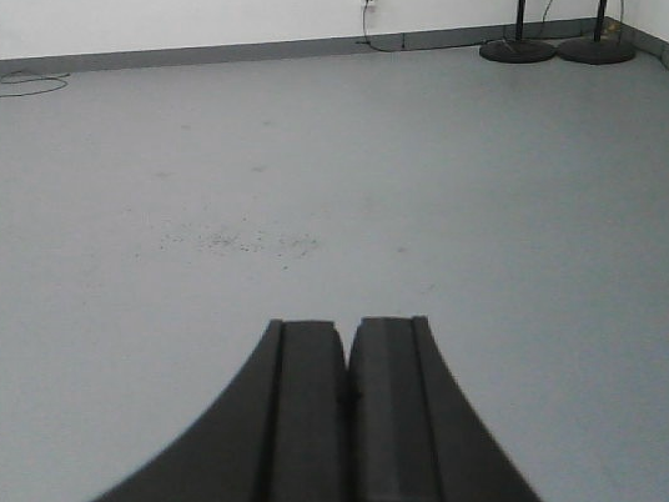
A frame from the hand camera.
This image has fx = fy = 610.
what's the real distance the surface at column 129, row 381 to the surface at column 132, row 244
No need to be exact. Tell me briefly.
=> roughly 59 centimeters
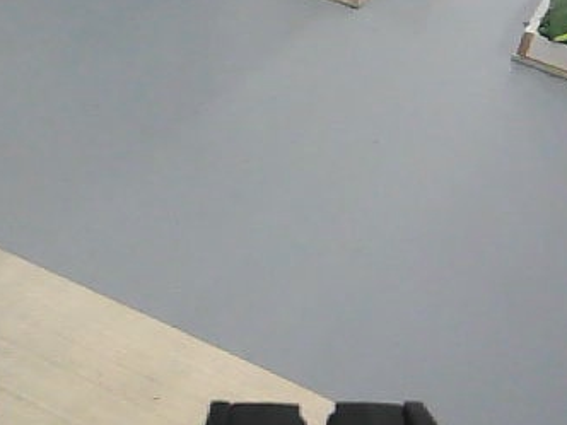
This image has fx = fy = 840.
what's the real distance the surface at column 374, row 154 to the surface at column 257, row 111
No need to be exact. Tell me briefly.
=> roughly 31 centimeters
